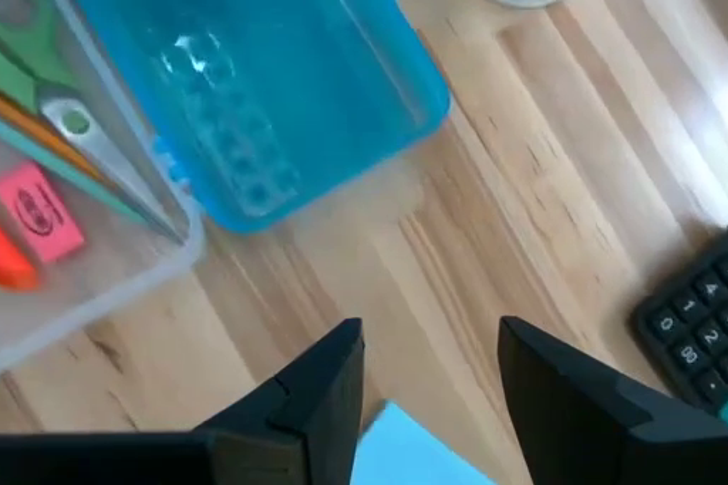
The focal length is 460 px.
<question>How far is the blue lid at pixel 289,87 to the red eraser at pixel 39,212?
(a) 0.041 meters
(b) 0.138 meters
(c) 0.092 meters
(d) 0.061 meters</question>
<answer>b</answer>
